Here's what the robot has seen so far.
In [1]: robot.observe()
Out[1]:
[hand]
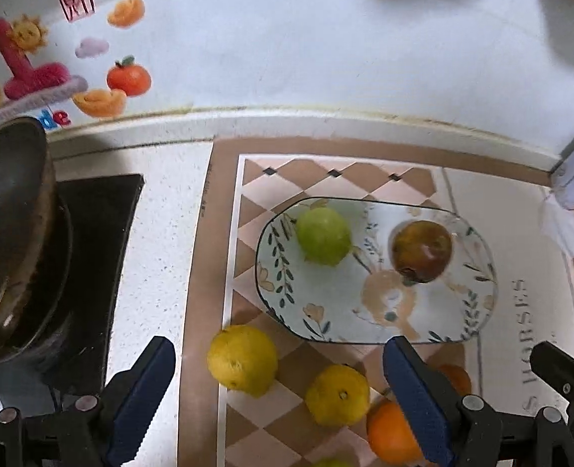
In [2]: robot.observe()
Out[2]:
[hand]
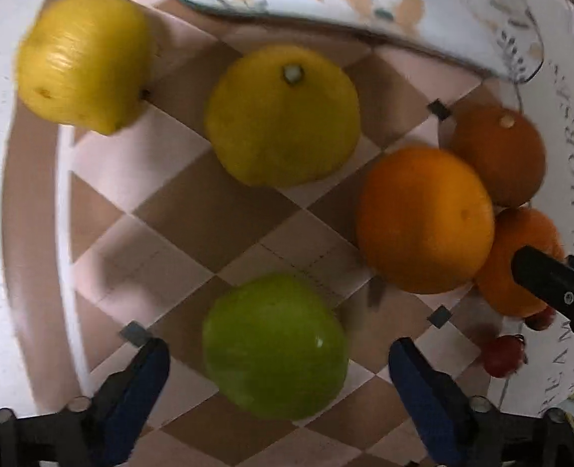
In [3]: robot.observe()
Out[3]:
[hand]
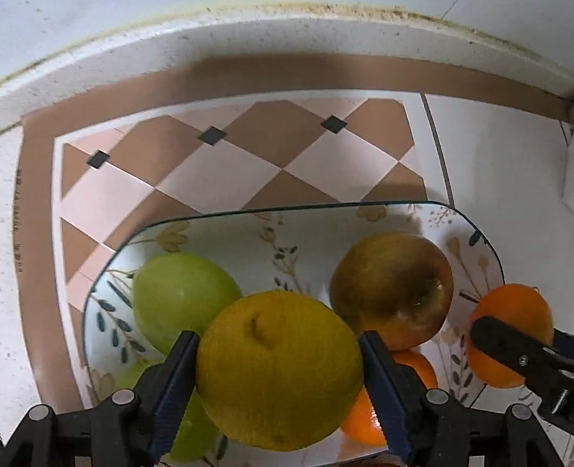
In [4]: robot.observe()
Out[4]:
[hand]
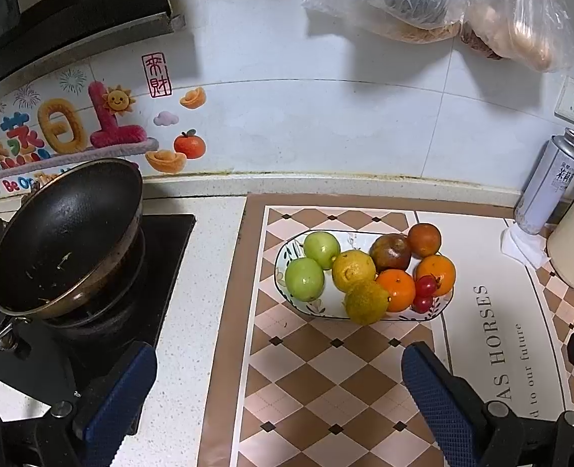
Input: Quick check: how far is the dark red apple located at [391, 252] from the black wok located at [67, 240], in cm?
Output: ~54.6 centimeters
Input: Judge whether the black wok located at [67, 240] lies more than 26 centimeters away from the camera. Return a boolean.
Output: True
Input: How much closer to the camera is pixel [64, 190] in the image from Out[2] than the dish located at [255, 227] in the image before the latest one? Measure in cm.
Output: 5.2 centimeters
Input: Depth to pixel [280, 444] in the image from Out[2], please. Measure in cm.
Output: ~13.2 centimeters
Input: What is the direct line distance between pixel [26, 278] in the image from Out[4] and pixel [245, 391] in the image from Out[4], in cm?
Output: ~41.0 centimeters
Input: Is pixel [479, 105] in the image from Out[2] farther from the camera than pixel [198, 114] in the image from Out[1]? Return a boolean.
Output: False
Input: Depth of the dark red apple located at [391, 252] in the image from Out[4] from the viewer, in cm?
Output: ~42.5 centimeters
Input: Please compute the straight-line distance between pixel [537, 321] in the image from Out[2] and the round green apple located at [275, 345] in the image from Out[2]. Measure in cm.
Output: ~17.2 centimeters
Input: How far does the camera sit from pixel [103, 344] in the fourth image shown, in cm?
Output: ~38.6 centimeters
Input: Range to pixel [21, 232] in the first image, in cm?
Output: ~27.8 centimeters
